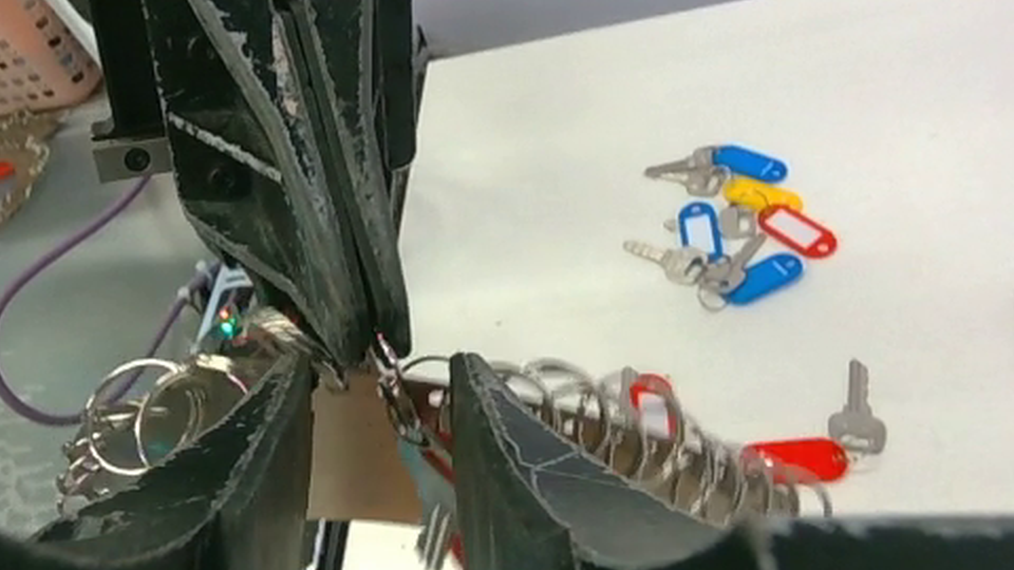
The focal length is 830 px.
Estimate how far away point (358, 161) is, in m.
0.14
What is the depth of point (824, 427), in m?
0.41
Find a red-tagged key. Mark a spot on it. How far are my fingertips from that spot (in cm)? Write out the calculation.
Where the fingertips would meet: pixel (382, 368), depth ≈ 14.9 cm
Red-tagged key: pixel (784, 224), depth ≈ 48.9 cm
Forward = object depth − fingertip depth = 48.9 − 14.9 = 34.0 cm
Right of the fingertips ≈ 23.6 cm
Down from the fingertips ≈ -4.7 cm
Total distance = √(forward² + right² + down²) = √(34.0² + 23.6² + (-4.7)²) = 41.7 cm
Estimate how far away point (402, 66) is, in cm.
16.8
